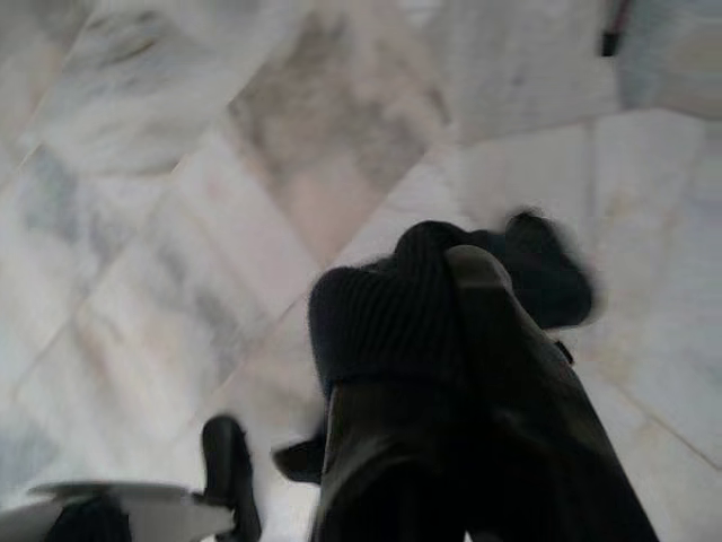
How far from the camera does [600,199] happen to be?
62.4 centimetres

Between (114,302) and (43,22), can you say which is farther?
(43,22)

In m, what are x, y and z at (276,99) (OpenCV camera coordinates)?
(-0.134, -0.264, 0.719)

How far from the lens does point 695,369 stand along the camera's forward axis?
0.589 meters

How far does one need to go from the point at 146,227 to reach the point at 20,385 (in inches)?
12.99

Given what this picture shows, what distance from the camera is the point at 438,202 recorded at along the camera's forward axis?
0.655 metres

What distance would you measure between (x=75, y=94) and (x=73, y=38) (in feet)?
0.370

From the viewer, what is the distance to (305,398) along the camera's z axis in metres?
0.657

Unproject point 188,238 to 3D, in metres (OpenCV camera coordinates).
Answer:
(-0.271, -0.045, 0.713)

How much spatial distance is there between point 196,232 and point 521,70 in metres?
0.543

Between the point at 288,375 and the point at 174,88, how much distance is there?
1.706 feet

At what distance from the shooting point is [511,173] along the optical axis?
2.112 ft

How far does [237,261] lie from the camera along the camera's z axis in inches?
27.36

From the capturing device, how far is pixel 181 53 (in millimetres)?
787

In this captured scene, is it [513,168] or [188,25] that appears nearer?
[513,168]

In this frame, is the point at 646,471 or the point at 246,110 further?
the point at 246,110

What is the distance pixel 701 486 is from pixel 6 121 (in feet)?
4.047

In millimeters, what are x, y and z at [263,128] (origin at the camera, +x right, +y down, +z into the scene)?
(-155, -218, 716)

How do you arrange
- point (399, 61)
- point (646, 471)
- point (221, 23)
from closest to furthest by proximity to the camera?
point (646, 471) < point (399, 61) < point (221, 23)

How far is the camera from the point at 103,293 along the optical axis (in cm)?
73.0

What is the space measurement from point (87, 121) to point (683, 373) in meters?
1.004

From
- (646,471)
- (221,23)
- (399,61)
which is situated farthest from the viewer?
(221,23)

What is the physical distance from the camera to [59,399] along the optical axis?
2.375ft
